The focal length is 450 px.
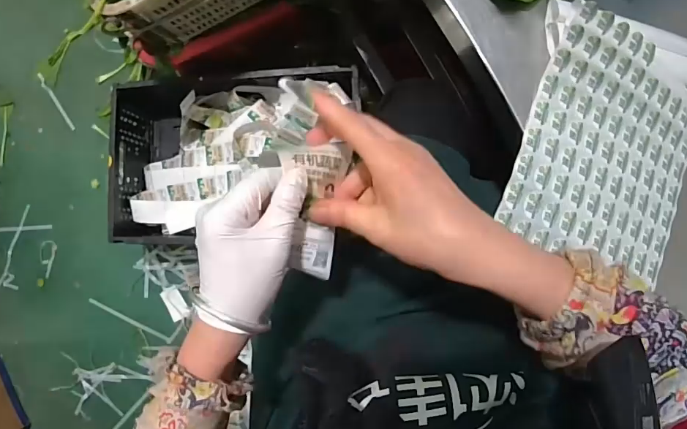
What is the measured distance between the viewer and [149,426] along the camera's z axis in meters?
0.281

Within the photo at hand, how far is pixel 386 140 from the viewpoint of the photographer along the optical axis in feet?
0.889

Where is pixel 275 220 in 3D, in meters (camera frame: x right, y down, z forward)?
(-0.042, 0.004, 0.275)

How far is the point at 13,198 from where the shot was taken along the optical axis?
1163mm

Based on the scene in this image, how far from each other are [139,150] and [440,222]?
104.5cm

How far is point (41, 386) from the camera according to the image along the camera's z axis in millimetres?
1199

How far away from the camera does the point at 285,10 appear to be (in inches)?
35.75

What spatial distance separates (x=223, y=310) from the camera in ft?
0.881

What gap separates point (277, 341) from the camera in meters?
0.395

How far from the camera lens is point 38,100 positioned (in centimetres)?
116.2

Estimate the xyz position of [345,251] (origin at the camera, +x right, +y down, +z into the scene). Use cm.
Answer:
(0.2, 3.4, 42.0)

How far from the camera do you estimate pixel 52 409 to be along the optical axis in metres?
1.176

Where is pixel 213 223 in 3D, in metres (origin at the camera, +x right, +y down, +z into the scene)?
(-0.078, 0.005, 0.262)
